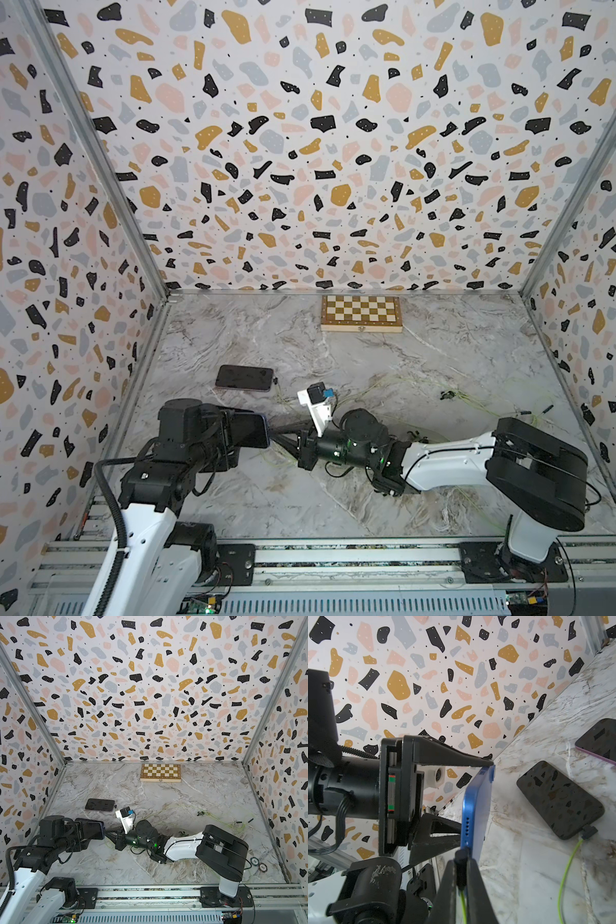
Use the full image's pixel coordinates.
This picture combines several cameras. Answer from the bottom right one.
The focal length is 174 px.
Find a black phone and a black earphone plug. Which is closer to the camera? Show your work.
Black phone: at (559, 801), depth ~ 27.3 cm
Black earphone plug: at (461, 860), depth ~ 8.8 cm
Compare the depths: 8.8 < 27.3
Closer: black earphone plug
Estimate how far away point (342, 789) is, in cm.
14.9
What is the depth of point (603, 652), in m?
0.474
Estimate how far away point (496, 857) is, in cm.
29.1
